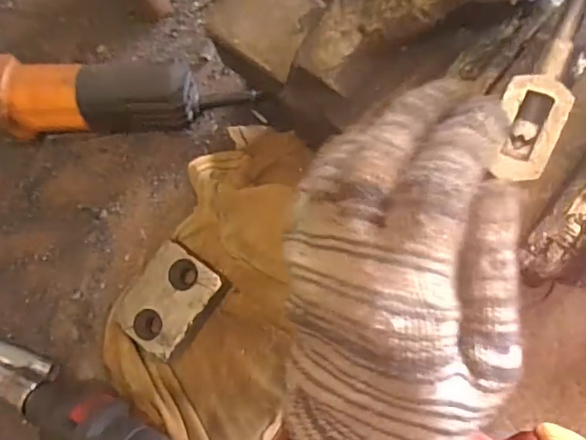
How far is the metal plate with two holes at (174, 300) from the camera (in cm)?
50.3
